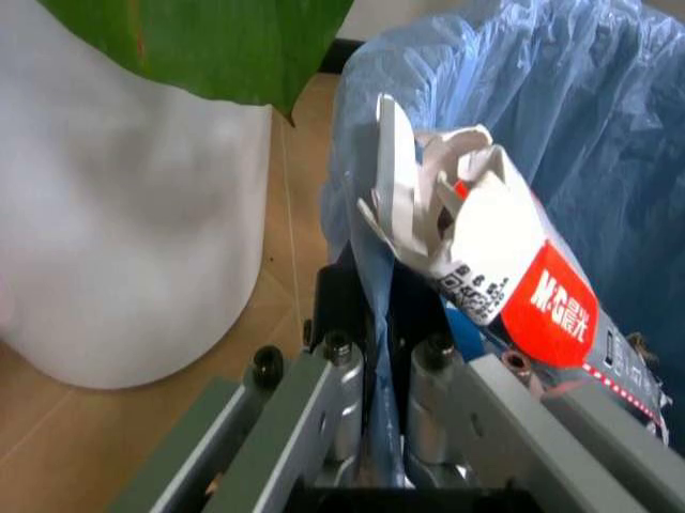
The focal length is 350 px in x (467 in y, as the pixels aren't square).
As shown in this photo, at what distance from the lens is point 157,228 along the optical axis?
0.250 meters

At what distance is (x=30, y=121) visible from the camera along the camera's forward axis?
163 millimetres

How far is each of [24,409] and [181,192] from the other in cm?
30.5

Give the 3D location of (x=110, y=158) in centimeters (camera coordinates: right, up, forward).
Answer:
(-12.9, 4.2, 19.4)

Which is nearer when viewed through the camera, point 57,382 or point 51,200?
point 51,200

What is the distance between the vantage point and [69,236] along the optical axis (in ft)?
0.710

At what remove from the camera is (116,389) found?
39.4 cm

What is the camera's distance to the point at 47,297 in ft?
0.832

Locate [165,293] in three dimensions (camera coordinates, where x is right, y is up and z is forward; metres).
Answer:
(-0.155, -0.023, 0.307)

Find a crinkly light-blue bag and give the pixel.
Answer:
[598,128]

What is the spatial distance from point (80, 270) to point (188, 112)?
121mm

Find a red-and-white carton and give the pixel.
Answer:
(502, 282)

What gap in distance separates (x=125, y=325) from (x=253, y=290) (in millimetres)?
200

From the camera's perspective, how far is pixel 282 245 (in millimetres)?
542

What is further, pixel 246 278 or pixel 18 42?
pixel 246 278

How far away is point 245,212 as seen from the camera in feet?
1.134

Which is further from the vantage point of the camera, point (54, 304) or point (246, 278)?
point (246, 278)

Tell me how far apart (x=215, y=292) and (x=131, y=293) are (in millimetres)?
97

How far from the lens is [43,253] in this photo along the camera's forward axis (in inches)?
8.69
